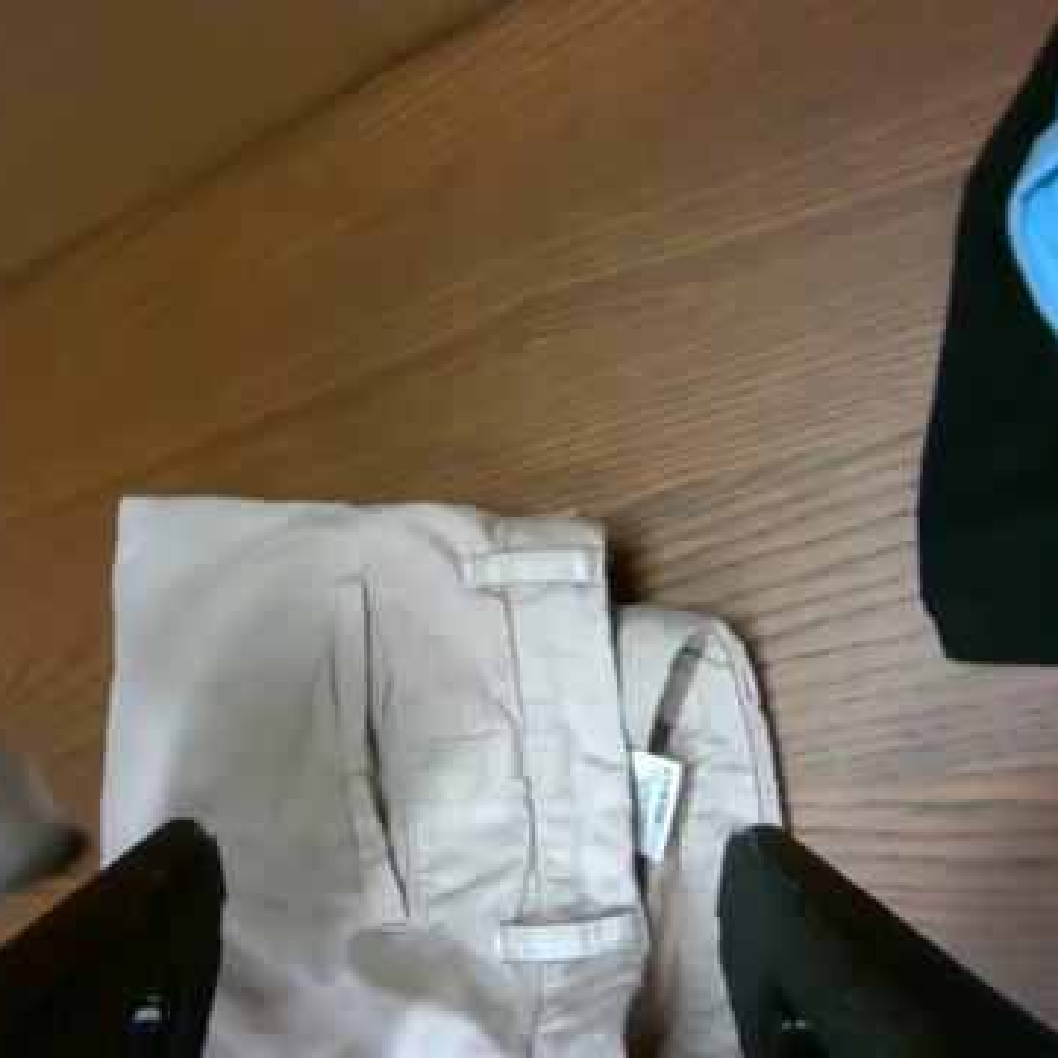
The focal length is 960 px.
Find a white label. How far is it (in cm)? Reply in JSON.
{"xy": [656, 774], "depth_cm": 34.7}
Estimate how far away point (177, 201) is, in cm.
55.8
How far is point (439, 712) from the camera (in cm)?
37.6
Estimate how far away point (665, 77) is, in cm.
41.0
